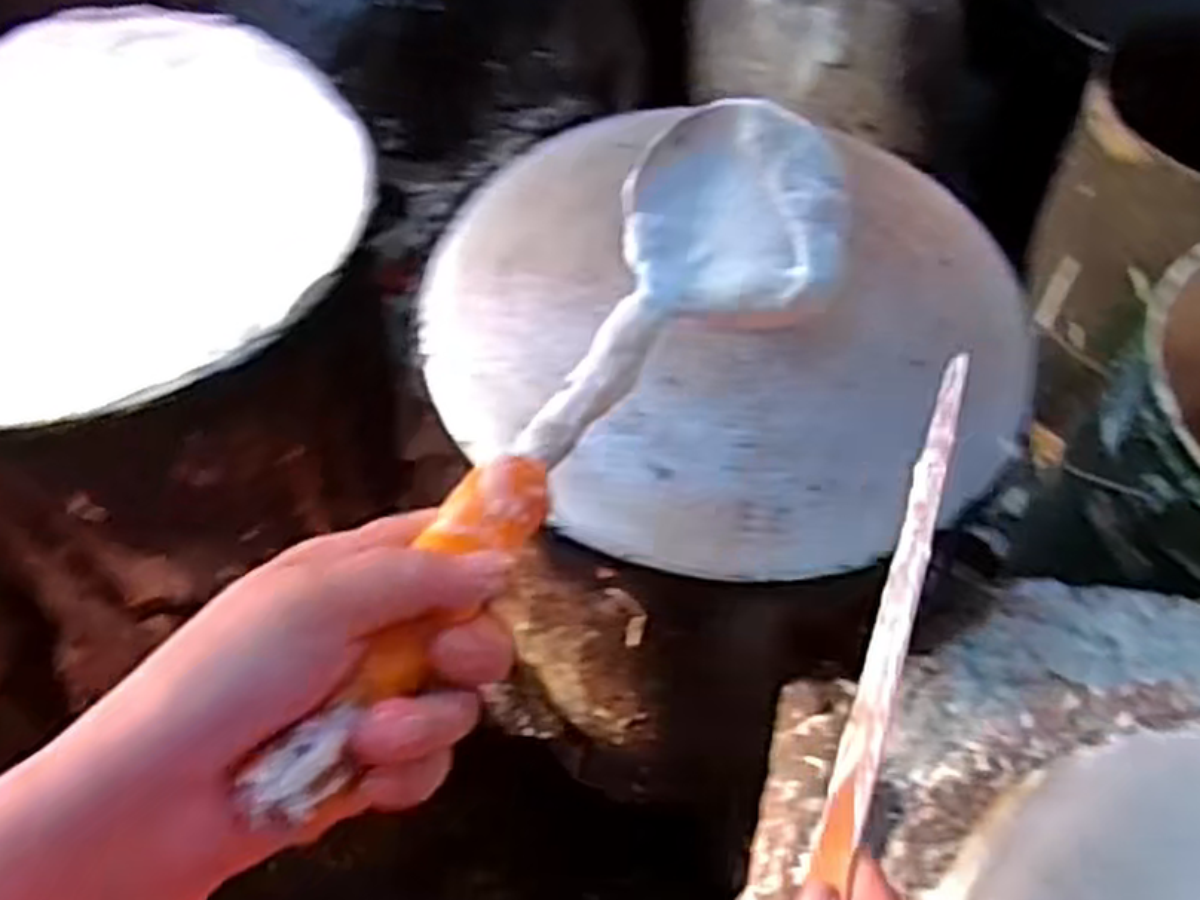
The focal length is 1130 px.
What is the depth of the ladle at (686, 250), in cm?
40.7
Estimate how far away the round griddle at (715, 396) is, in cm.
70.4
